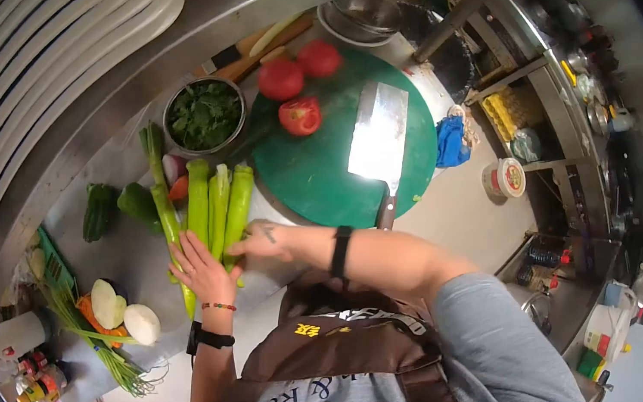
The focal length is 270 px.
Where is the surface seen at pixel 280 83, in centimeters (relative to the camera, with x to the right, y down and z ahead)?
(-7.8, -23.8, 49.1)

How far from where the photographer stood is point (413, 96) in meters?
0.565

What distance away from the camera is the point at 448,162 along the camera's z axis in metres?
0.613

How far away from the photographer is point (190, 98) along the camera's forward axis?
0.480 meters

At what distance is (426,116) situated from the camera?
1.852 feet

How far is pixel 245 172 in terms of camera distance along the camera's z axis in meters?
0.517

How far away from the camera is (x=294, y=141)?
0.528 metres

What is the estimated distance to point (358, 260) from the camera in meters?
0.323

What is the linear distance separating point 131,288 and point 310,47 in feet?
2.323

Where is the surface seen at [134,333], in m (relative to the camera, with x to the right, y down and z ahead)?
(-0.434, 0.301, 0.448)

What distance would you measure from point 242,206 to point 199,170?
0.355ft

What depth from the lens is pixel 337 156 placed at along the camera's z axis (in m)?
0.534

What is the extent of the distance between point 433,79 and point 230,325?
77.7cm

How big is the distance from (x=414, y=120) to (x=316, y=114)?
22.7cm

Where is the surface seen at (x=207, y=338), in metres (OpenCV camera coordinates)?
(-0.195, 0.235, 0.380)

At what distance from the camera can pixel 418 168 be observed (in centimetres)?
55.8
